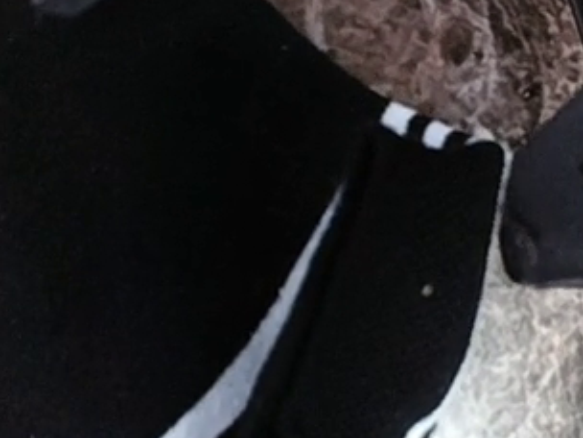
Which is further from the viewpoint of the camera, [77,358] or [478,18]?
[478,18]

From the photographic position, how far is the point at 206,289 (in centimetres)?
8.7

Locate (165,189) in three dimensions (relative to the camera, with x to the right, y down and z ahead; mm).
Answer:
(-17, -4, 87)

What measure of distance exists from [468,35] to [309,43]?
2.8cm

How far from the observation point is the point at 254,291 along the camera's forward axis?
88 millimetres

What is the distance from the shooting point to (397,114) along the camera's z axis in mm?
99

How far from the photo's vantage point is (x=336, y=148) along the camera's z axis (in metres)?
0.09

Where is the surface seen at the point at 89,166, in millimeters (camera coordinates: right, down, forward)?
(-27, -7, 84)

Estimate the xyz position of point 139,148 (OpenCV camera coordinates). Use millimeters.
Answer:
(-20, -9, 86)

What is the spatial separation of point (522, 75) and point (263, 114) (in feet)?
0.15

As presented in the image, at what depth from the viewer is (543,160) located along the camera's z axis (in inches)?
3.37

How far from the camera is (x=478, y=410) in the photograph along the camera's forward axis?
102mm

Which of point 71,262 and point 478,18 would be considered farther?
point 478,18

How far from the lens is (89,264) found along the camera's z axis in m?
0.08

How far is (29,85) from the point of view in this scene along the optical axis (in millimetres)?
83

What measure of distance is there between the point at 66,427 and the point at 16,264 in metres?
0.02

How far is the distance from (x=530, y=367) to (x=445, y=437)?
0.063 feet

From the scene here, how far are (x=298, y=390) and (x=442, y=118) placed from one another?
50 millimetres

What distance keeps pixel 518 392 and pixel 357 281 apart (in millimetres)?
46

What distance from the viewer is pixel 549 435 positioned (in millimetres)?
105
